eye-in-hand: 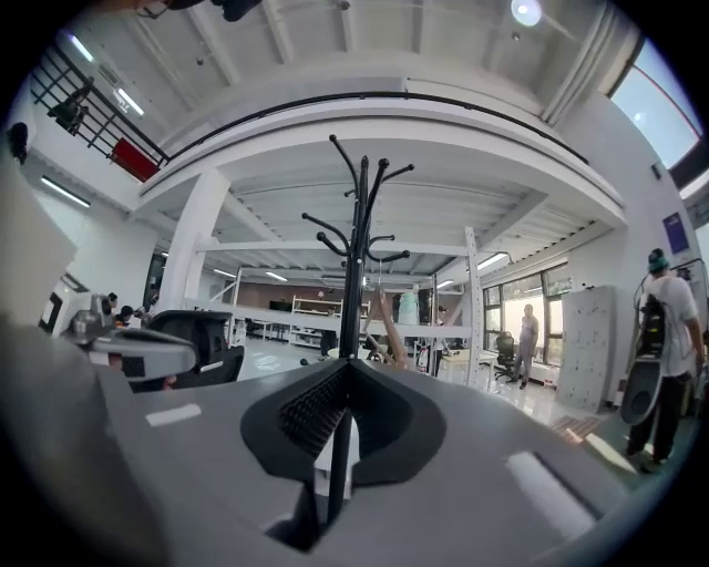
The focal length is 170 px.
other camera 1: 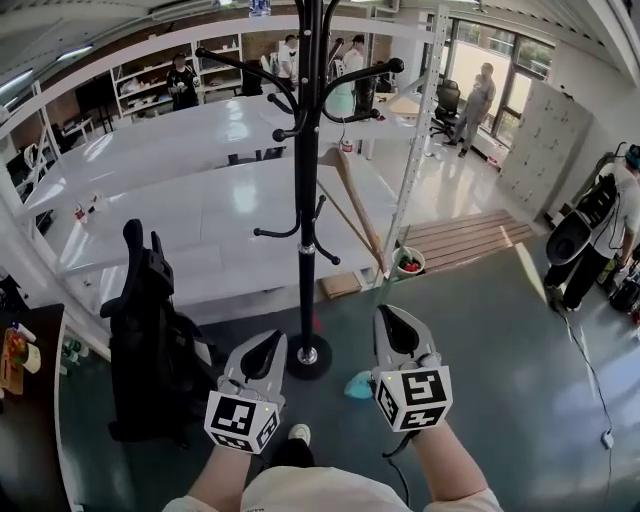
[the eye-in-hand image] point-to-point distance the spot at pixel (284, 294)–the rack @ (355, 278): 16.9 feet
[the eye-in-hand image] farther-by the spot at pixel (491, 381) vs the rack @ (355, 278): 6.6 feet
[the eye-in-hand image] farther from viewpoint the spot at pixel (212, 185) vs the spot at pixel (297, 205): the spot at pixel (297, 205)
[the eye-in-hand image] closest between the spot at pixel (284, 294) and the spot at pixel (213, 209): the spot at pixel (213, 209)
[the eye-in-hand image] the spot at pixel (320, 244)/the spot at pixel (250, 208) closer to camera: the spot at pixel (320, 244)
